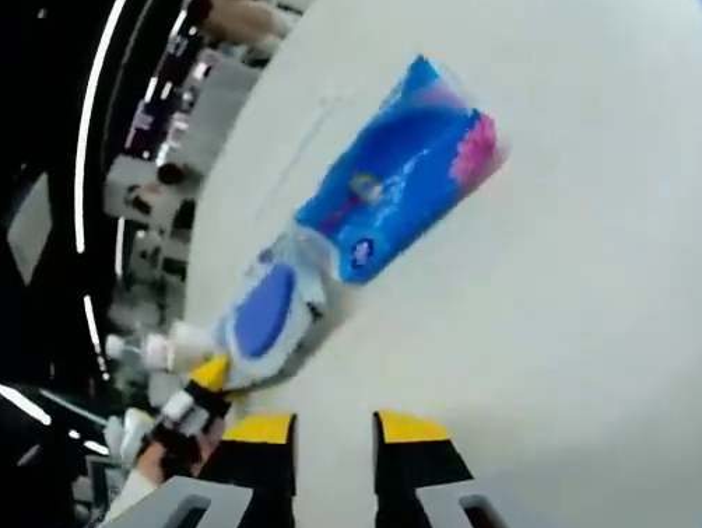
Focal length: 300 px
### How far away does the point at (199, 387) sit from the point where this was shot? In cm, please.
26.4

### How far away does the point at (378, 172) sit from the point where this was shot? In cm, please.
17.6

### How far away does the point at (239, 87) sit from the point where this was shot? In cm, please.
81.8

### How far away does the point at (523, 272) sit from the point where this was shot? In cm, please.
11.0

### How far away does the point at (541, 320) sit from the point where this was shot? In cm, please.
9.9

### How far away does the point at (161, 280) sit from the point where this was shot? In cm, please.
405.1

